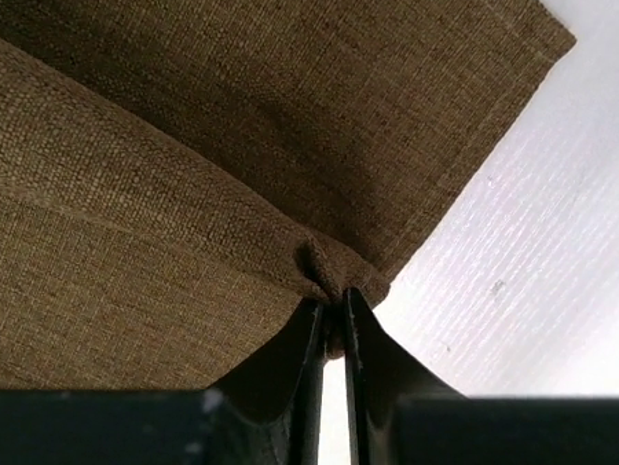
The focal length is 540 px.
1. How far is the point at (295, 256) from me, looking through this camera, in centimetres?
13.7 centimetres
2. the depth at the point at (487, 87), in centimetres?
14.1 centimetres
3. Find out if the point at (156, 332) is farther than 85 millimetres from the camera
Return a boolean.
True
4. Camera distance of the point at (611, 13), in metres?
0.132 metres
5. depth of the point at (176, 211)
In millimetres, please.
130 millimetres
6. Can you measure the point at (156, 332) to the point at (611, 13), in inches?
6.3 inches
